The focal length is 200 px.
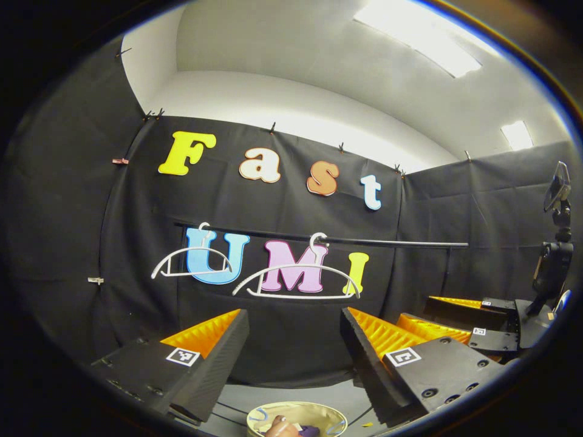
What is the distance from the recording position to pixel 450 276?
28.65 inches

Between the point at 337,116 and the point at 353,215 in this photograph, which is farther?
the point at 337,116

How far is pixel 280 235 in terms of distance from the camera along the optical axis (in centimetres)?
51.1

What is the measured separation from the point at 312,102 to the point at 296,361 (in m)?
2.435

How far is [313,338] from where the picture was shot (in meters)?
0.879

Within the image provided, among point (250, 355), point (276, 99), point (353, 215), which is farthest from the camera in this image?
point (276, 99)

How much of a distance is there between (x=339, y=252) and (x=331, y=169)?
59.7 centimetres

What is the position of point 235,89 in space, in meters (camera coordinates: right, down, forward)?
(-0.562, -1.453, 1.463)

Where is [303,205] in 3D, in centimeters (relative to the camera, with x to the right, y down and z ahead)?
(7.1, -8.5, 110.8)

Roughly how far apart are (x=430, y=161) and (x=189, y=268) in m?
2.584

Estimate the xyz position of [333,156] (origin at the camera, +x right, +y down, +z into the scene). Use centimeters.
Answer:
(28.4, -48.1, 123.5)

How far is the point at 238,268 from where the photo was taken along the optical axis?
36.18 inches

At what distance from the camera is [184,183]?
92.0cm

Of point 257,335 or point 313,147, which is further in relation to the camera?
point 313,147

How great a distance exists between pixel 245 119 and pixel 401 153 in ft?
5.168

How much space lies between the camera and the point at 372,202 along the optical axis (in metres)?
1.193

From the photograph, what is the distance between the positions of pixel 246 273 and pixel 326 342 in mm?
636

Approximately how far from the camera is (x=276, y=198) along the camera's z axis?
105.9 centimetres

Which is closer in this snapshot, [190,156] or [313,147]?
[190,156]

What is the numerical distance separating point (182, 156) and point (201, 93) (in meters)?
1.097

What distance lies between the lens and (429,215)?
91.9 cm

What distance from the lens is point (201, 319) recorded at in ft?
2.637

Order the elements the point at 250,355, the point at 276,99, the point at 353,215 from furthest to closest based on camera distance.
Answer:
the point at 276,99 → the point at 353,215 → the point at 250,355
